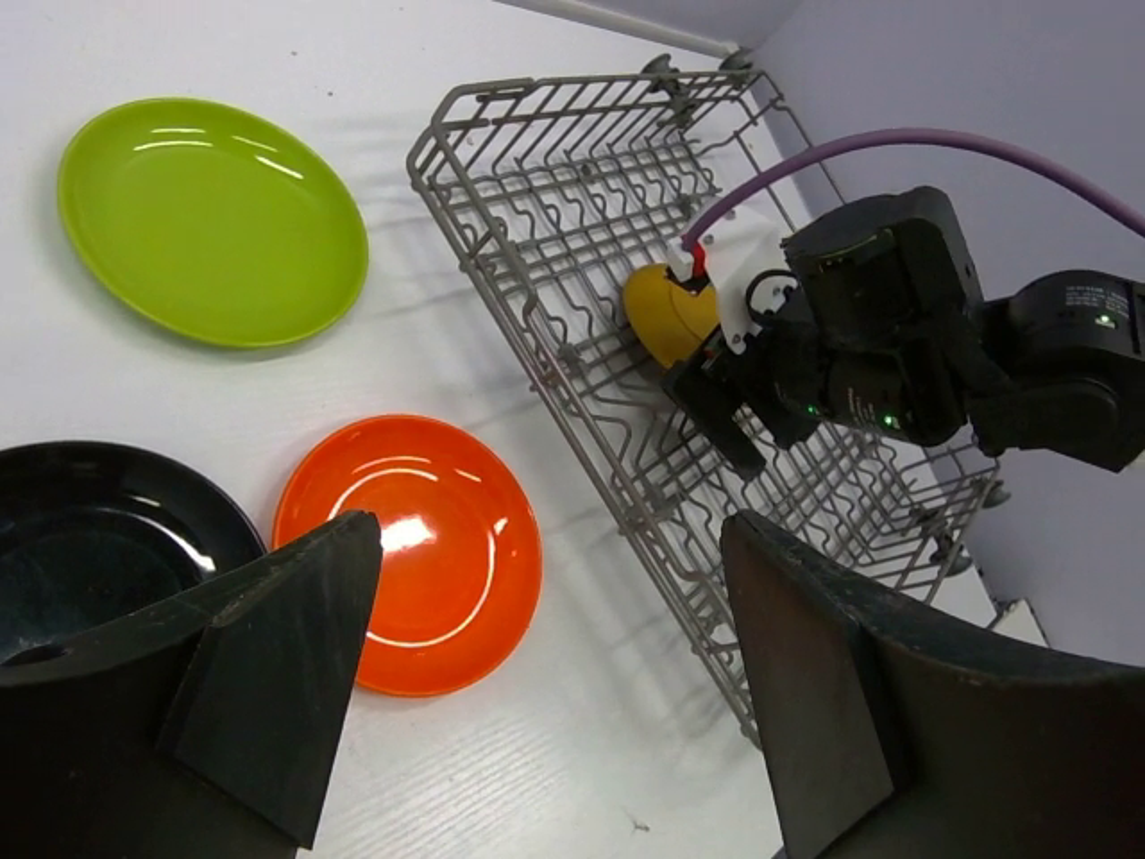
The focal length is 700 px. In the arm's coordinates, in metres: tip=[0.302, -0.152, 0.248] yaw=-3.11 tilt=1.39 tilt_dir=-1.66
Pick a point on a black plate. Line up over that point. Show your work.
Black plate: at (113, 528)
Going straight down, the gripper lands at: (281, 665)
Error right in the picture ≈ -0.082 m
Error up in the picture ≈ 0.049 m
Picture right, in the arm's axes = (cos(yaw), sin(yaw)) = (cos(-3.11), sin(-3.11)) = (-1.000, -0.032)
Picture up, in the arm's axes = (-sin(yaw), cos(yaw)) = (0.032, -1.000)
Move = error right · picture right + error up · picture up = -0.082 · (-1.000, -0.032) + 0.049 · (0.032, -1.000) = (0.084, -0.046) m
Goal = tip + move = (0.302, -0.152) + (0.084, -0.046) = (0.386, -0.198) m
Distance to move = √(0.084² + (-0.046)²) = 0.096 m
Lined up before the move (within 0.02 m)? 0.096 ≥ 0.02, so no
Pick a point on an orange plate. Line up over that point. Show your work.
Orange plate: at (458, 589)
Going straight down, the gripper lands at: (281, 665)
Error right in the picture ≈ 0.086 m
Error up in the picture ≈ 0.047 m
Picture right, in the arm's axes = (cos(yaw), sin(yaw)) = (cos(-3.11), sin(-3.11)) = (-1.000, -0.032)
Picture up, in the arm's axes = (-sin(yaw), cos(yaw)) = (0.032, -1.000)
Move = error right · picture right + error up · picture up = 0.086 · (-1.000, -0.032) + 0.047 · (0.032, -1.000) = (-0.084, -0.050) m
Goal = tip + move = (0.302, -0.152) + (-0.084, -0.050) = (0.218, -0.202) m
Distance to move = √((-0.084)² + (-0.050)²) = 0.098 m
Lined up before the move (within 0.02 m)? 0.098 ≥ 0.02, so no
